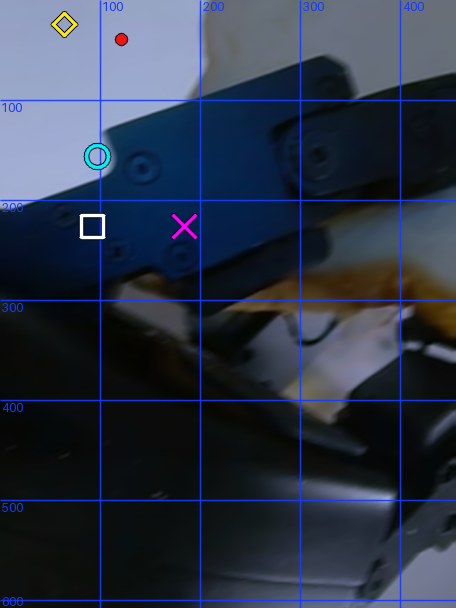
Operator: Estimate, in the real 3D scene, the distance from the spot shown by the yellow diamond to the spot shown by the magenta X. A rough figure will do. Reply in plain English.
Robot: The estimated distance from the spot shown by the magenta X to the spot shown by the yellow diamond is 38 centimeters.
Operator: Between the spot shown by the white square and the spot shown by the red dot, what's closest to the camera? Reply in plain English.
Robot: For the spot shown by the white square versus the spot shown by the red dot, closer to the camera is the spot shown by the white square.
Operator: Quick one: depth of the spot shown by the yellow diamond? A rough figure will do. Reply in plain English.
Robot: The image puts the spot shown by the yellow diamond at a depth of 38 centimeters.
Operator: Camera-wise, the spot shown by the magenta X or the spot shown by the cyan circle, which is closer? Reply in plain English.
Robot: Of the spot shown by the magenta X and the spot shown by the cyan circle, the shallower in depth is the spot shown by the magenta X.
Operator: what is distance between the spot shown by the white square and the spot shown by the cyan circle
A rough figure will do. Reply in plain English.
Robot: The Euclidean distance from the spot shown by the white square to the spot shown by the cyan circle measures 46 centimeters.
